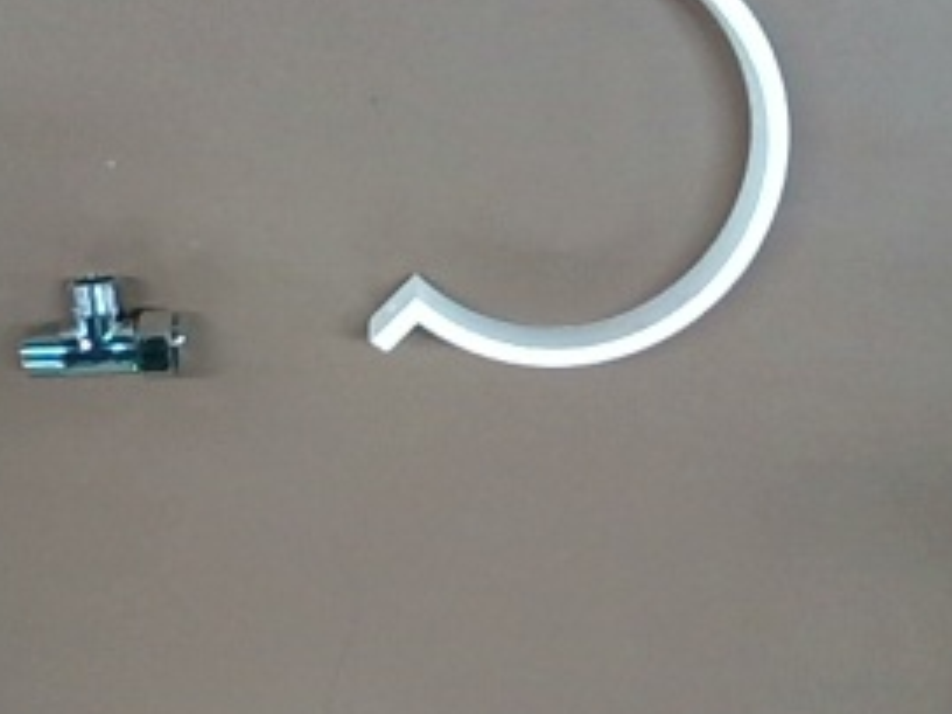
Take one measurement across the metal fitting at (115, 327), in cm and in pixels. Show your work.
Real span ≈ 5.4 cm
Edges: (47, 327), (183, 327)
Span in the image = 183 − 47 = 136 px
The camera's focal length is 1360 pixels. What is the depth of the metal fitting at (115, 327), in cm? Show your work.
Depth = focal length × real span / span in the image = 1360 × 5.4 / 136 = 54.0 cm
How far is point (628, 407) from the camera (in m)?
0.523
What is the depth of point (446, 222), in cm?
50.6
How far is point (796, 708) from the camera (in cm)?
55.3
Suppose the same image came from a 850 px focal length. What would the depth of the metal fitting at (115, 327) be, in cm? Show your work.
Depth = focal length × real span / span in the image = 850 × 5.4 / 136 = 33.8 cm
